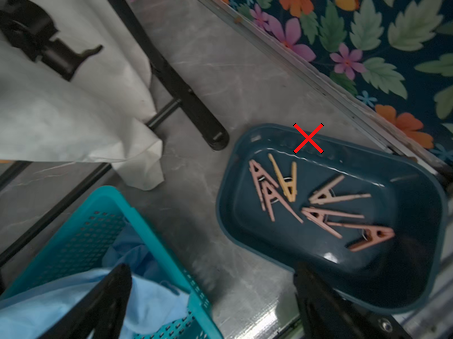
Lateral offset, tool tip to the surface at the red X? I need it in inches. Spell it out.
Six inches to the right

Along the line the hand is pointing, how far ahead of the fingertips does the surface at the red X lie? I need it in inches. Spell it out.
Eight inches

